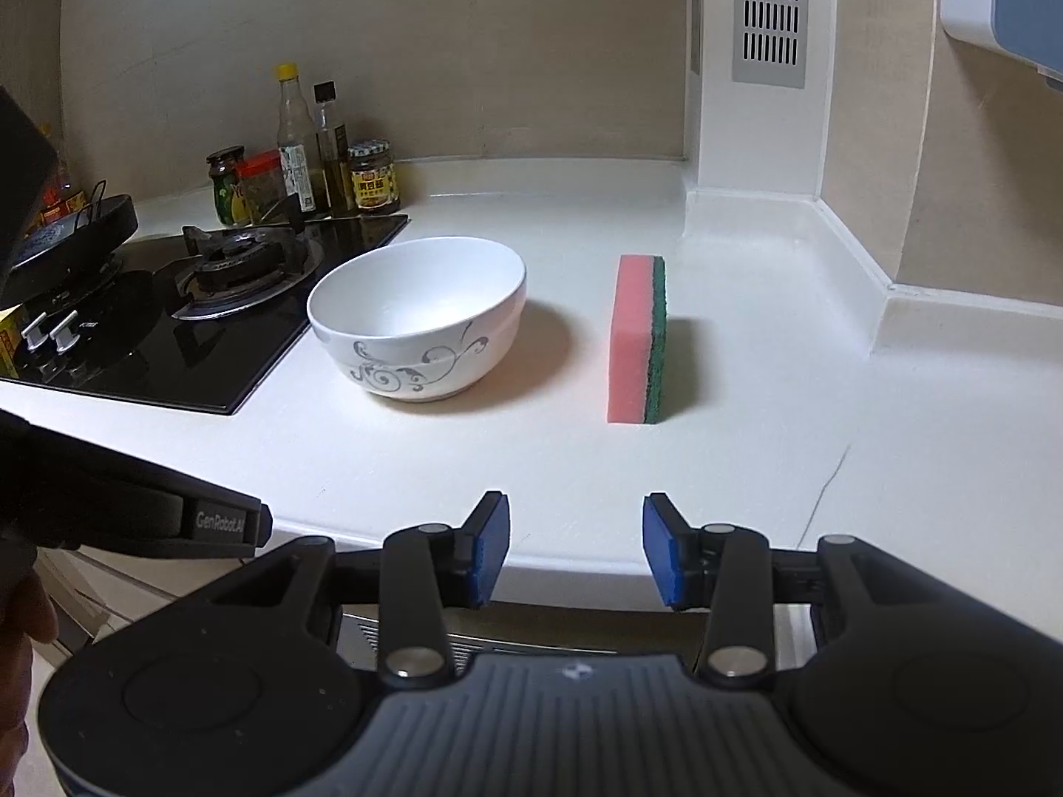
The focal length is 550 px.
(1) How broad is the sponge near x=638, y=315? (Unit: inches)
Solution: 1.3 in
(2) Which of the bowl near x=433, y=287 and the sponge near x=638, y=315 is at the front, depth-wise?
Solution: the sponge
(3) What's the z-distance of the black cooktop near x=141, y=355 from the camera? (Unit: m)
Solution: 0.434 m
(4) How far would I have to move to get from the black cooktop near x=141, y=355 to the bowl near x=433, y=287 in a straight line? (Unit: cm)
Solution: 32.8 cm
